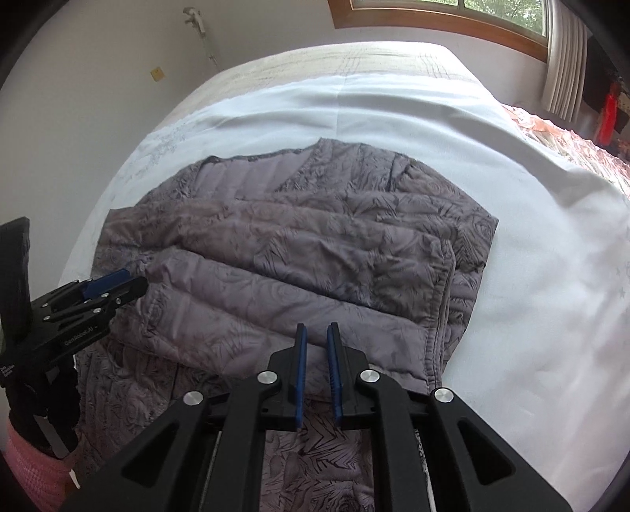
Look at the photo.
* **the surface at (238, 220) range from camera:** 16 cm
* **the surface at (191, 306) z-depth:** 14 cm
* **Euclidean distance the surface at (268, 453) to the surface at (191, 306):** 10 cm
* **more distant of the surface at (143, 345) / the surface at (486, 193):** the surface at (486, 193)
